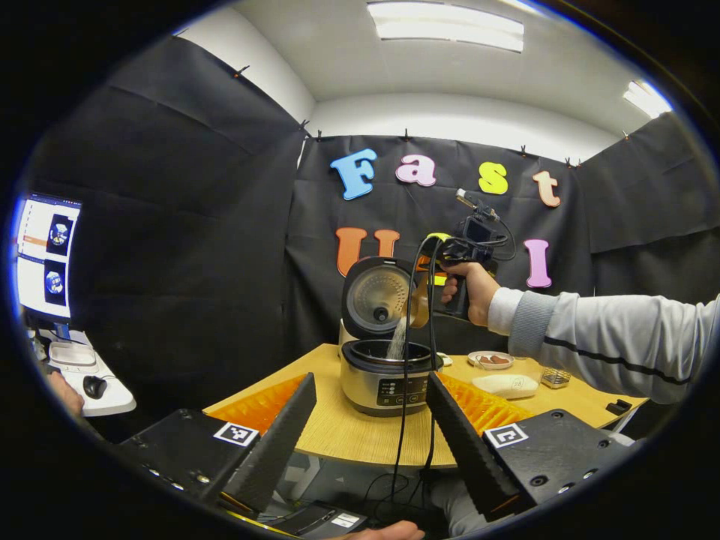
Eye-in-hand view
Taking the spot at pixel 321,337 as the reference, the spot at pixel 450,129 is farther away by 20.8 cm.
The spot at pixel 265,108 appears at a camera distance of 90.0 cm.
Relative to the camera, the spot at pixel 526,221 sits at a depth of 113.5 cm.
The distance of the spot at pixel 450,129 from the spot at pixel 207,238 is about 179.1 cm.
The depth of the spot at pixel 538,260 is 108.5 cm.
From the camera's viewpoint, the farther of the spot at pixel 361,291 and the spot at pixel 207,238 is the spot at pixel 207,238.
